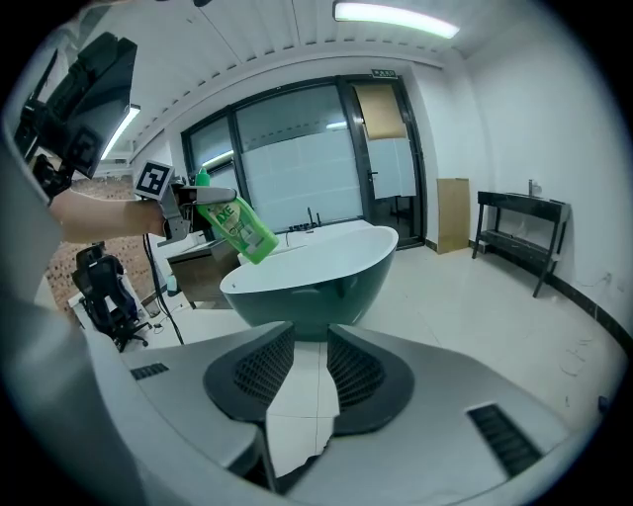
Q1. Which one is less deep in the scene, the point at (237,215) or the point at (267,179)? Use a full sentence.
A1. Of the two, the point at (237,215) and the point at (267,179), the one nearest the camera is the point at (237,215).

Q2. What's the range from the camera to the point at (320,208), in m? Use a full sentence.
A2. Relative to the camera, the point at (320,208) sits at a depth of 1.94 metres.

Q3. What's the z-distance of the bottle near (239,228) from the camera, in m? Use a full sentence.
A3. The camera sees the bottle near (239,228) at a depth of 0.28 metres.

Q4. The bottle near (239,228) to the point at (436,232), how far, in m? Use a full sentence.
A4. The bottle near (239,228) and the point at (436,232) are 2.27 metres apart.

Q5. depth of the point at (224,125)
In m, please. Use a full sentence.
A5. Measured from the camera, the point at (224,125) is 1.57 metres away.

